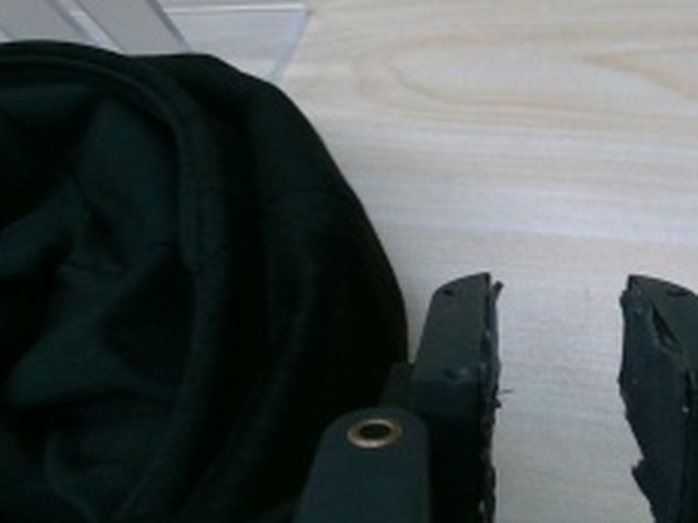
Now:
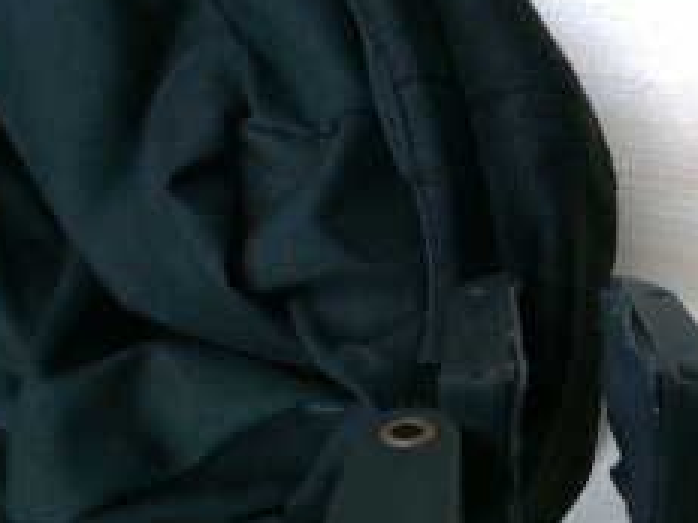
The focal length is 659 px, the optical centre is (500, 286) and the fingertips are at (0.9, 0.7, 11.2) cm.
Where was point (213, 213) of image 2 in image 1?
out of view
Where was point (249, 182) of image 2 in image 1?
[50, 315]
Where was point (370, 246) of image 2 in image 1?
[154, 366]
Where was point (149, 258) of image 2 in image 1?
out of view
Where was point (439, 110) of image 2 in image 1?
[233, 212]
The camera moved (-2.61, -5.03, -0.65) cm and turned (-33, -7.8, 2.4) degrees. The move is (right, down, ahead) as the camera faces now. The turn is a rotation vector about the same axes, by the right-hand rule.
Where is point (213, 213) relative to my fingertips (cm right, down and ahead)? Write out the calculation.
Same point in image 1: out of view, so can't triangulate
Depth ≈ 13.4 cm
Right of the camera = (x − centre x) × depth / focal length = (213 − 500) × 13.4 / 659 = -5.8 cm
Down from the camera = (y − centre y) × depth / focal length = (213 − 286) × 13.4 / 659 = -1.5 cm
From the fingertips = (right, down, depth) − fingertips = (-5.8, -1.5, 13.4) − (0.9, 0.7, 11.2) = (-6.7, -2.2, 2.2) cm
Between the fingers? no
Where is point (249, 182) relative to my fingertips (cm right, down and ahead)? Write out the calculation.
Same point in image 1: (50, 315)
Lens distortion: small
Without the rotation = (50, 315) rotated by (33, 7.8, -2.4) degrees = (114, -66)
Parallax in y = -66 − 182 = -248 px
Pixels from centre = -66 − 286 = -352 px
Depth = (focal length × move down − pixels from centre × move ahead) / parallax = (659 × (-5.03) − (-352) × (-0.65)) / (-248) = (-3314.77 − 228.8) / (-248) = -3543.57 / (-248) = 14.3 cm
Right of the camera = (x − centre x) × depth / focal length = (249 − 500) × 14.3 / 659 = -5.4 cm
Down from the camera = (y − centre y) × depth / focal length = (182 − 286) × 14.3 / 659 = -2.3 cm
From the fingertips = (right, down, depth) − fingertips = (-5.4, -2.3, 14.3) − (0.9, 0.7, 11.2) = (-6.3, -3.0, 3.1) cm
Between the fingers? no
